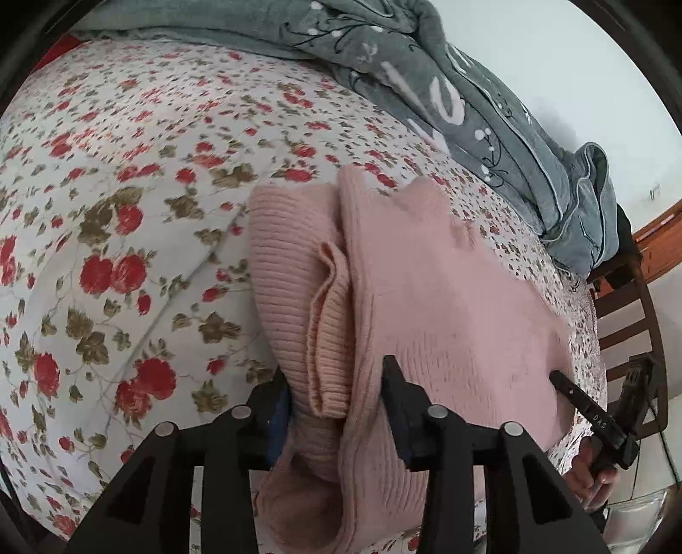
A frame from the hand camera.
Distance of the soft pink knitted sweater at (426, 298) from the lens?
160 mm
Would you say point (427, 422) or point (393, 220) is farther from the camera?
point (393, 220)
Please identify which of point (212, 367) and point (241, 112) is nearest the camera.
point (212, 367)
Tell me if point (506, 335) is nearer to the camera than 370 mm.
yes
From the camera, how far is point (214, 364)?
111 mm
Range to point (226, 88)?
200 mm
